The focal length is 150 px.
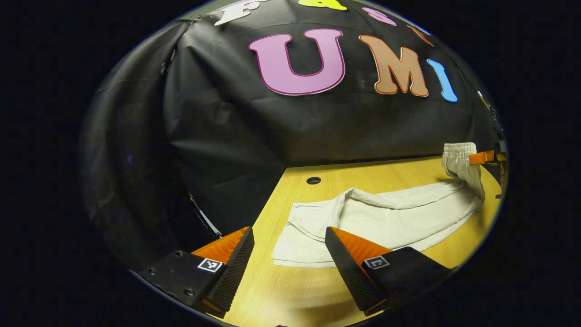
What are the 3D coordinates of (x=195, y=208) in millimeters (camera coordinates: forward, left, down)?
(520, 421, 214)

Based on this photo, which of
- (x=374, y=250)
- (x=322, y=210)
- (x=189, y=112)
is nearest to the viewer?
(x=374, y=250)

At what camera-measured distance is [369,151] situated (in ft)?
1.652

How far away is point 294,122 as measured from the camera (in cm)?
47.1

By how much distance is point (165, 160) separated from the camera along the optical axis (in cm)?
40.0

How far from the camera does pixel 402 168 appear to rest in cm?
44.4

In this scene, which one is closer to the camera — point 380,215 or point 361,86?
point 380,215

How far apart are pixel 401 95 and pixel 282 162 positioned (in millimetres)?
575

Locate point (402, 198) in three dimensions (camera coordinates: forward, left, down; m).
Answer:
(0.284, -0.290, 0.094)

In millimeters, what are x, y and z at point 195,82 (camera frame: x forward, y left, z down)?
(360, 348, -349)

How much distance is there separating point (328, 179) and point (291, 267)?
1.196 ft

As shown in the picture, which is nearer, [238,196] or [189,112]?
[189,112]

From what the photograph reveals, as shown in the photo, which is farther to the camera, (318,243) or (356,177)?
(356,177)

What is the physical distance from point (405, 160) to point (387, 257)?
2.037ft

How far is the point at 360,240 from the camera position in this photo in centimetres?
10.0

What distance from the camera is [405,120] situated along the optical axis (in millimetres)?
395

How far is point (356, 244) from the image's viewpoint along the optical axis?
0.094 metres

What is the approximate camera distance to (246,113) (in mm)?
466

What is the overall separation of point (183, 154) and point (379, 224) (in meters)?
0.677

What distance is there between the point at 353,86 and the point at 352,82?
16 mm

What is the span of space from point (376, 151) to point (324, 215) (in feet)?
1.228

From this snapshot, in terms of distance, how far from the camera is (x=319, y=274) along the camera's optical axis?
17.7 cm

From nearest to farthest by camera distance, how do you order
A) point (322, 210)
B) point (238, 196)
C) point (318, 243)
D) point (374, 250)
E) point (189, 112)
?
point (374, 250) → point (318, 243) → point (322, 210) → point (189, 112) → point (238, 196)
